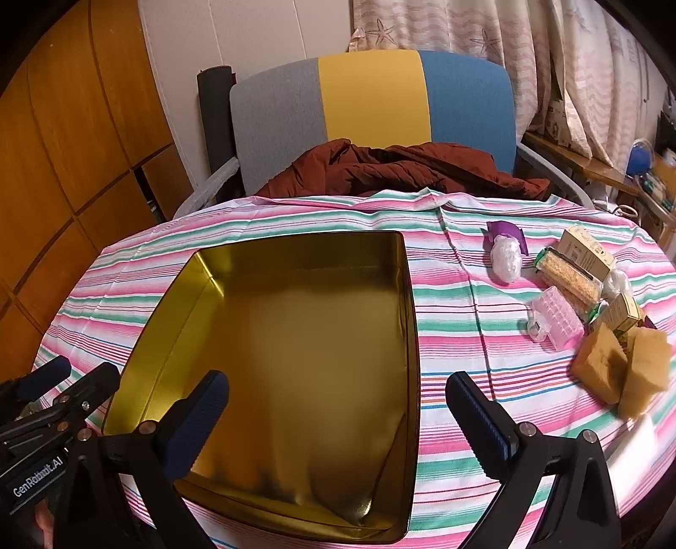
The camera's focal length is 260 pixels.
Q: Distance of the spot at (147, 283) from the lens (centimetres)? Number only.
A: 39.4
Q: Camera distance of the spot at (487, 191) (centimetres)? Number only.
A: 45.5
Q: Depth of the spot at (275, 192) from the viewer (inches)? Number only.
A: 21.6
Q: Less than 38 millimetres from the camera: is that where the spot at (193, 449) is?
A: No.
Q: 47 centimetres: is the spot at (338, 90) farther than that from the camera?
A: Yes.
